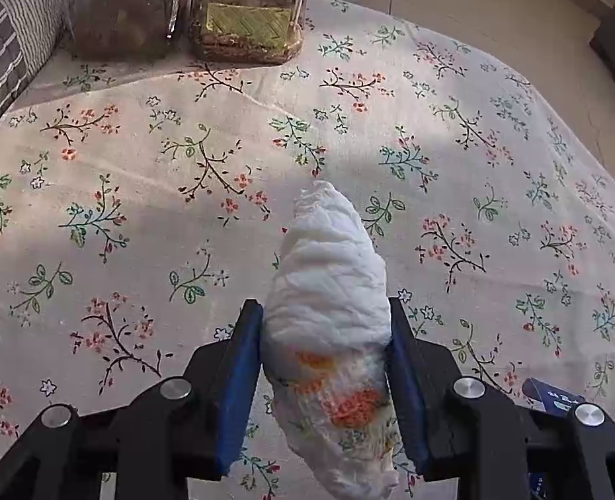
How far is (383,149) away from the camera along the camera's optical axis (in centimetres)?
28.3

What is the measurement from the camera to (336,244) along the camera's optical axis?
11.3 centimetres

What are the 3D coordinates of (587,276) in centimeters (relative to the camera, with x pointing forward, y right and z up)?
(27.6, 22.7, -2.7)

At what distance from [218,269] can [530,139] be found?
0.299 metres

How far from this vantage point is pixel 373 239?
9.99 inches

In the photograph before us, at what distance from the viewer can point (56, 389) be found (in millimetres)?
177

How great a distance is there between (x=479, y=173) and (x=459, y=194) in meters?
0.032

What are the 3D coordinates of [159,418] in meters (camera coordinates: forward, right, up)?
(0.070, -0.028, -0.033)

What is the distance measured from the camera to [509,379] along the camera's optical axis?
23.2cm

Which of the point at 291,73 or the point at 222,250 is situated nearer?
the point at 222,250

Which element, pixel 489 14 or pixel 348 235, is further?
pixel 489 14

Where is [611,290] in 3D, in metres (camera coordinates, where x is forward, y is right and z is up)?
(0.275, 0.256, -0.041)

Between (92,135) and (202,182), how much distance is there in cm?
8.7

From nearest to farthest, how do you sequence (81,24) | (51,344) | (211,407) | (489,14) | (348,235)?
1. (211,407)
2. (348,235)
3. (51,344)
4. (81,24)
5. (489,14)

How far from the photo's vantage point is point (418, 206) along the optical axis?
10.63 inches

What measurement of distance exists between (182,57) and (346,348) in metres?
0.275

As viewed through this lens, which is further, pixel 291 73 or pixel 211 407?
pixel 291 73

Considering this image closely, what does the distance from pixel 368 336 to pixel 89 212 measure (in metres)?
0.193

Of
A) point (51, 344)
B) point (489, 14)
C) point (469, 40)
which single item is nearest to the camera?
point (51, 344)

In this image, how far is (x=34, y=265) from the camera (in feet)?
0.653

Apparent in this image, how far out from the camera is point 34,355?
0.593ft

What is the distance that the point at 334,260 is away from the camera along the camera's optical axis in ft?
0.362

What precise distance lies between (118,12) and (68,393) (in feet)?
0.828
